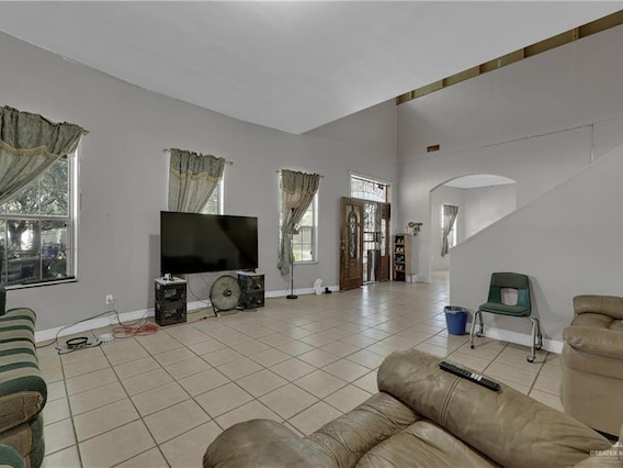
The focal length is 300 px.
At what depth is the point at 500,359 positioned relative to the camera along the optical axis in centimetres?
319

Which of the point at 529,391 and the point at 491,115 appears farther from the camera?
the point at 491,115

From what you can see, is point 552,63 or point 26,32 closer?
point 26,32

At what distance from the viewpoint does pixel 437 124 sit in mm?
7620

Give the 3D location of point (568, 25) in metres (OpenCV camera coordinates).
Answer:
(2.54, -2.06, 3.08)

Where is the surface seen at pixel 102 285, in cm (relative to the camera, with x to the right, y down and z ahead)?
(-276, 67, 389)

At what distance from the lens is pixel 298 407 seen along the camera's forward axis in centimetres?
225

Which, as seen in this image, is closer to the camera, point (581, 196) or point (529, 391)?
point (529, 391)

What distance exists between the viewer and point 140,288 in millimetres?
4257

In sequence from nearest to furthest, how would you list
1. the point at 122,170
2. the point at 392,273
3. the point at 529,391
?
the point at 529,391 < the point at 122,170 < the point at 392,273

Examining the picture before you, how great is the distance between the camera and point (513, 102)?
255 inches

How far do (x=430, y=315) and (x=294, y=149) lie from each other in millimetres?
3949

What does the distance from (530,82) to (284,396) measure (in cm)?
741

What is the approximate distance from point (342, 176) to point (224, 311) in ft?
13.1

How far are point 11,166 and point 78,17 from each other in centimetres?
170

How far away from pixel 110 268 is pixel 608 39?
8.97 meters

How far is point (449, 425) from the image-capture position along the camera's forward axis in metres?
1.23

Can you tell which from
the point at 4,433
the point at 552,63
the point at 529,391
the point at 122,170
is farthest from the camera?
the point at 552,63

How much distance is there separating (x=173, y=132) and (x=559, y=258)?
5.27m

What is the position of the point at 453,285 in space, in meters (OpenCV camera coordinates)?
(1.91, 0.69, 4.16)

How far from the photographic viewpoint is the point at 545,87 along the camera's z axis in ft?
20.1

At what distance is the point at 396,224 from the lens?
856 cm

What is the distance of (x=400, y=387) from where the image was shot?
55.3 inches
